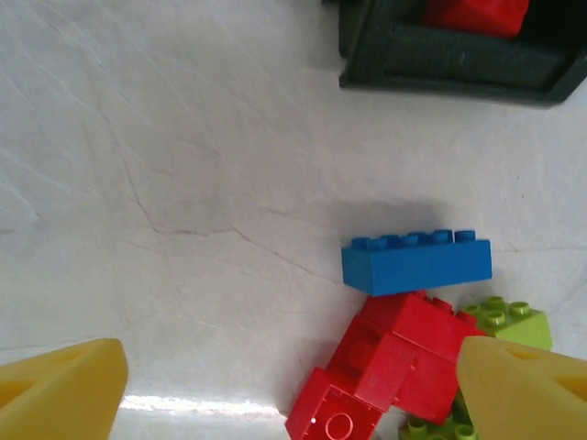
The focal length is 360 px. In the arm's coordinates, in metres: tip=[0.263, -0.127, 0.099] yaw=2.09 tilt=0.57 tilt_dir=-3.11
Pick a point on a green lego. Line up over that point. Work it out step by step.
Green lego: at (515, 323)
Going straight down, the gripper lands at: (240, 302)
Gap right in the image ≈ 0.129 m
Gap up in the image ≈ -0.012 m
Image right, in the arm's axes = (cos(yaw), sin(yaw)) = (cos(2.09), sin(2.09)) = (-0.496, 0.868)
Image up, in the arm's axes = (-sin(yaw), cos(yaw)) = (-0.868, -0.496)
Move = gap right × image right + gap up × image up = 0.129 × (-0.496, 0.868) + (-0.012) × (-0.868, -0.496) = (-0.054, 0.118) m
Goal = tip + move = (0.263, -0.127) + (-0.054, 0.118) = (0.209, -0.009) m
Length of the move = √((-0.054)² + 0.118²) = 0.130 m
Lined up already (within 0.02 m)? 0.130 ≥ 0.02, so no
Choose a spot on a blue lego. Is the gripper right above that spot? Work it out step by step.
Blue lego: at (388, 265)
Going straight down, the gripper lands at: (240, 302)
Gap right in the image ≈ 0.059 m
Gap up in the image ≈ 0.019 m
Image right, in the arm's axes = (cos(yaw), sin(yaw)) = (cos(2.09), sin(2.09)) = (-0.496, 0.868)
Image up, in the arm's axes = (-sin(yaw), cos(yaw)) = (-0.868, -0.496)
Move = gap right × image right + gap up × image up = 0.059 × (-0.496, 0.868) + 0.019 × (-0.868, -0.496) = (-0.046, 0.042) m
Goal = tip + move = (0.263, -0.127) + (-0.046, 0.042) = (0.217, -0.085) m
Length of the move = √((-0.046)² + 0.042²) = 0.062 m
Lined up (within 0.02 m)? 0.062 ≥ 0.02, so no
